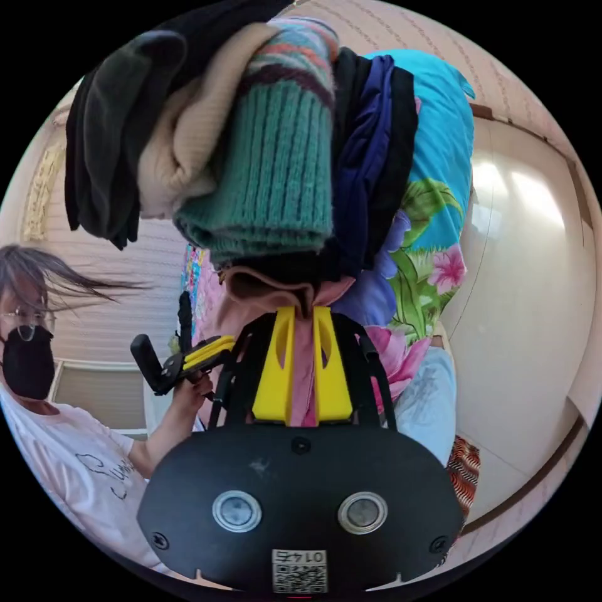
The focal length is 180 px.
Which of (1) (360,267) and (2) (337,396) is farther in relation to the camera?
(1) (360,267)

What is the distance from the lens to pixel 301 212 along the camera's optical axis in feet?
0.267

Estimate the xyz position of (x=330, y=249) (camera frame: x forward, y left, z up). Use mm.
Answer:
(132, -22, 45)

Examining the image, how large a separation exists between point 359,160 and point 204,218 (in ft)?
0.443

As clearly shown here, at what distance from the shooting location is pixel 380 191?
0.112m

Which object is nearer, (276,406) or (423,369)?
(276,406)

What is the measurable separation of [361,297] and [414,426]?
29.5 cm

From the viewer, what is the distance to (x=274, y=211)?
8.0cm

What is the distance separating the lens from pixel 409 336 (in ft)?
0.596

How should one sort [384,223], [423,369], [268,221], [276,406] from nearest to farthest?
[276,406], [268,221], [384,223], [423,369]

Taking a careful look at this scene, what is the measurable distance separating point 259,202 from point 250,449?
10.4cm

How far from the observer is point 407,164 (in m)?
0.104

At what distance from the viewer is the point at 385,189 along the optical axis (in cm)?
11.1

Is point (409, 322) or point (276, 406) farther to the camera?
point (409, 322)

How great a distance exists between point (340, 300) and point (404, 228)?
0.097 m

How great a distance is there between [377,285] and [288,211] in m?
0.119

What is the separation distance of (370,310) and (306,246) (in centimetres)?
10.5

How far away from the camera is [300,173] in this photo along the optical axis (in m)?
0.075

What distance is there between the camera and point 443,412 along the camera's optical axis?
25.9 cm

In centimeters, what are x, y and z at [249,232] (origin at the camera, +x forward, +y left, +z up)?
(9.3, 3.0, 4.3)

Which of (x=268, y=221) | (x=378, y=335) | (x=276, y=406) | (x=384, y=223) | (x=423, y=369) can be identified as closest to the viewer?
(x=276, y=406)

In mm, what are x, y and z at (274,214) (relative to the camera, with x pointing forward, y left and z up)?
(81, 14, 47)

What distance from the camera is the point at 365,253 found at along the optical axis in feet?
0.404
